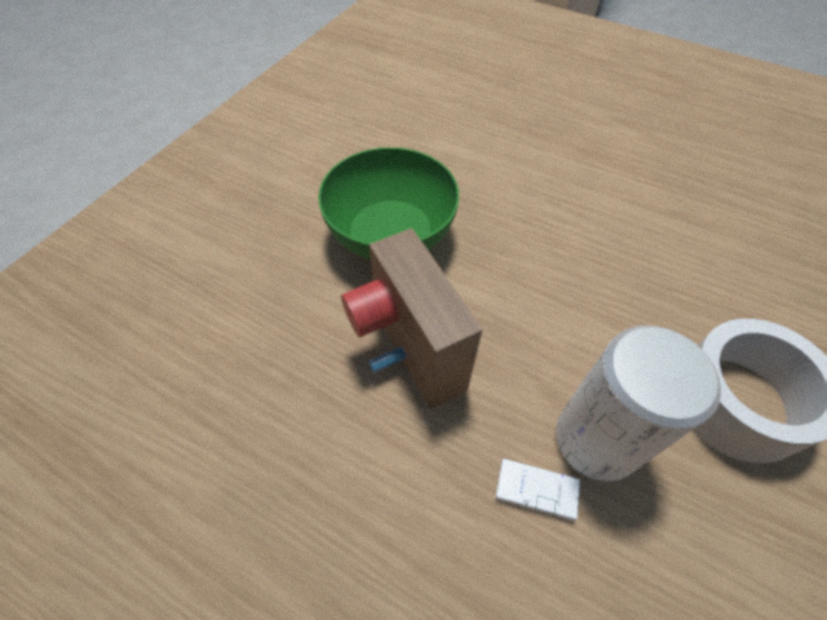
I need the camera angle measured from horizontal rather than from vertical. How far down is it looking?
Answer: 57°
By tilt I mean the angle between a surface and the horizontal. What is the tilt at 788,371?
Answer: 90°
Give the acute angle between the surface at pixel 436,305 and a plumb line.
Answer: 90°
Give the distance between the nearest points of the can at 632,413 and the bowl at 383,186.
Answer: 174 millimetres
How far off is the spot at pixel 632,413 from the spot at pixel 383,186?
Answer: 341 millimetres
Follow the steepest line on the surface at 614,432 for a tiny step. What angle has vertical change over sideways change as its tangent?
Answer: 90°
